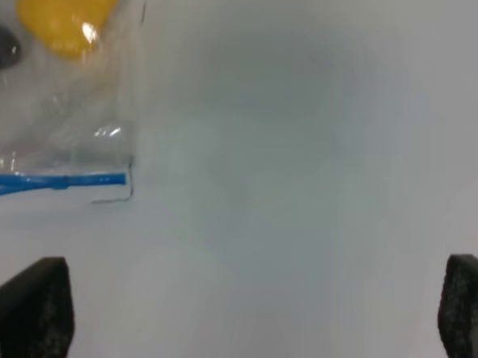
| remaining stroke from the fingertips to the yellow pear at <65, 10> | 35 centimeters. |
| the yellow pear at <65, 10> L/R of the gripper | Left. |
